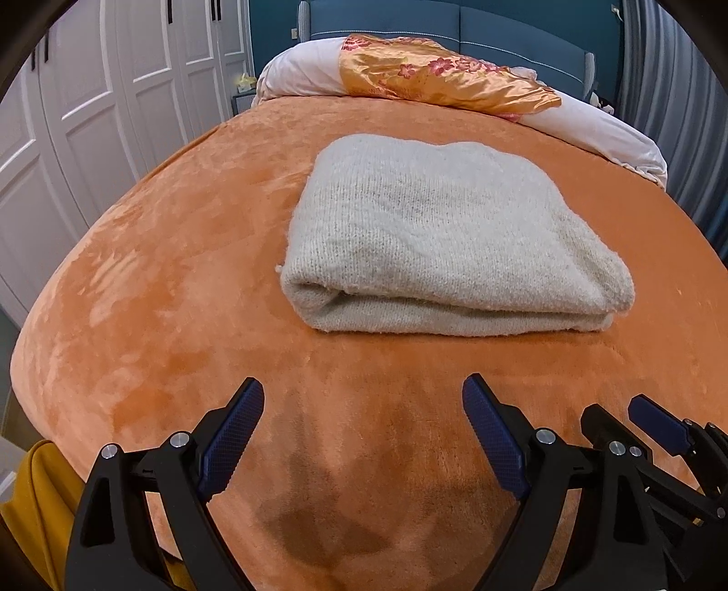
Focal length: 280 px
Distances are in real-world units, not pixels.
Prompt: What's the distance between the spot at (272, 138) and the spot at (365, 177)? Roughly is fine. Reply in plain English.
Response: The distance separating the spot at (272, 138) and the spot at (365, 177) is roughly 40 centimetres.

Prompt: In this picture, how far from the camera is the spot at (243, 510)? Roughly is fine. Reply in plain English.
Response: The spot at (243, 510) sits 10 centimetres from the camera.

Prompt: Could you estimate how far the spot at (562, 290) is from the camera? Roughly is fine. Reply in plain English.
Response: The camera sees the spot at (562, 290) at a depth of 14 centimetres.

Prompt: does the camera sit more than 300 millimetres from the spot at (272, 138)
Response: yes

